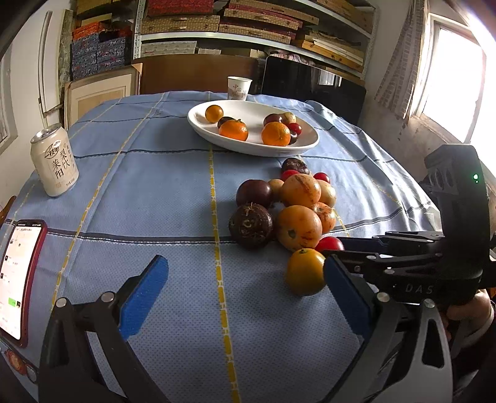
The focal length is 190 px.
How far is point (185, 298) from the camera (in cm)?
13.1
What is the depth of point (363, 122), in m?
1.407
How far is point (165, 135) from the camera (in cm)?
31.1
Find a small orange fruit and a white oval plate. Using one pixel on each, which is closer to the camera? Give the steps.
Small orange fruit: at (276, 133), depth ≈ 28.0 cm
White oval plate: at (252, 113), depth ≈ 42.6 cm
Comparison: 28.0 < 42.6
Closer: small orange fruit
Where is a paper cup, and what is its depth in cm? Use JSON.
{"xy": [238, 86], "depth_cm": 46.8}
